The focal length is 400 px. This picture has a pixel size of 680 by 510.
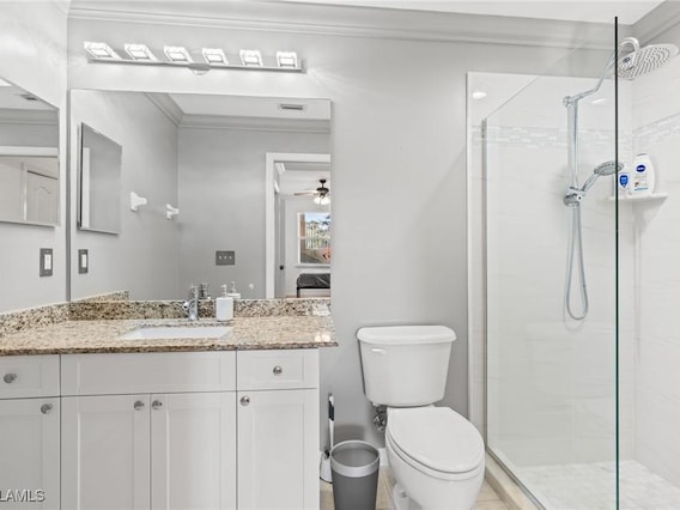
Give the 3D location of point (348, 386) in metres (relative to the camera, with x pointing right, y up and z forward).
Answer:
(0.05, -0.67, 2.05)

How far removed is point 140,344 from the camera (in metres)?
1.40

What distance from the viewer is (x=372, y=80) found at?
204cm

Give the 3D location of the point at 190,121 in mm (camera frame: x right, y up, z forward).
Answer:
(-732, 657, 1982)

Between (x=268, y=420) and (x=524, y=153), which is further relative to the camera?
(x=524, y=153)

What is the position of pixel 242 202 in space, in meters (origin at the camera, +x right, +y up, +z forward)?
(-0.49, 0.26, 2.02)

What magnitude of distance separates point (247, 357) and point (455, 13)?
6.33 feet

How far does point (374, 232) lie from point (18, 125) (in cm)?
157

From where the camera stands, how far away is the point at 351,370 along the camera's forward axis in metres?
2.06

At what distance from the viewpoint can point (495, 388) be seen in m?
2.03

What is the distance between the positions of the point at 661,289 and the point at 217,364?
2.09 meters

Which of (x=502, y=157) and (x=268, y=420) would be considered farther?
(x=502, y=157)

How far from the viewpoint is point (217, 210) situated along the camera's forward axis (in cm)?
200

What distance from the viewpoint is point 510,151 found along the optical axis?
6.12 feet

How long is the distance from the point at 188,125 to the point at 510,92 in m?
1.66

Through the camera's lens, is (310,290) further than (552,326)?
Yes

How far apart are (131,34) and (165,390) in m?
1.68

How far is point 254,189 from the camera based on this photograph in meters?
2.03

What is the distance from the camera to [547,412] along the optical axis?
5.34 feet

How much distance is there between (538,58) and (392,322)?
5.26 ft

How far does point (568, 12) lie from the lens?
6.59 feet
